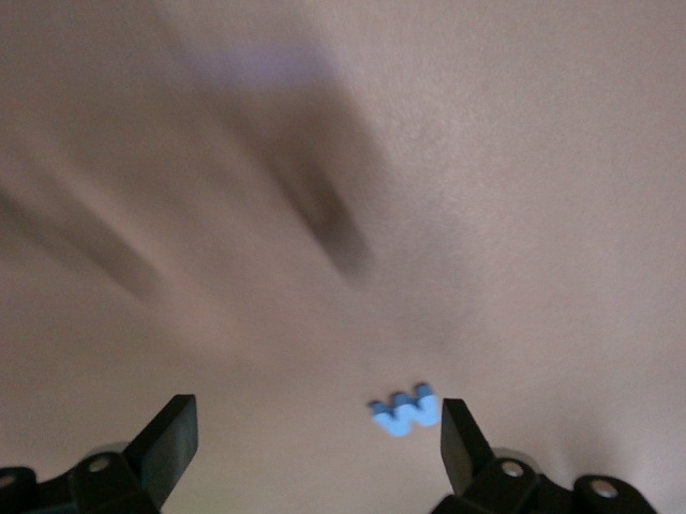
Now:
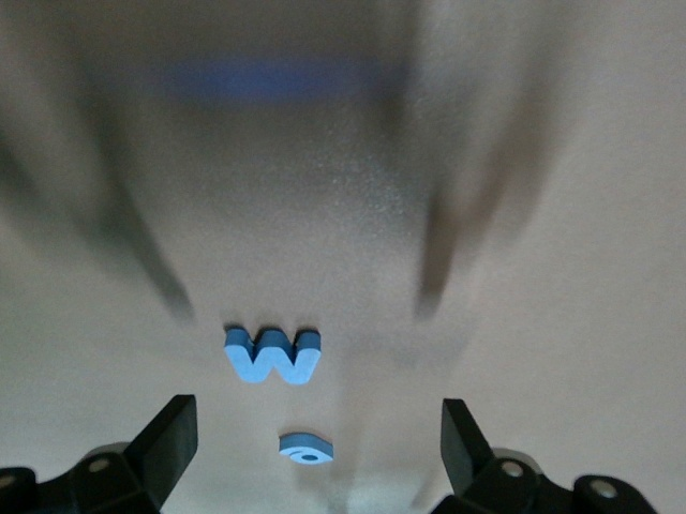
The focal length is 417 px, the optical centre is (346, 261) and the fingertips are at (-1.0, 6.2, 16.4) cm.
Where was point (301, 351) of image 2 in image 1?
[422, 400]
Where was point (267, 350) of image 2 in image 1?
[401, 409]
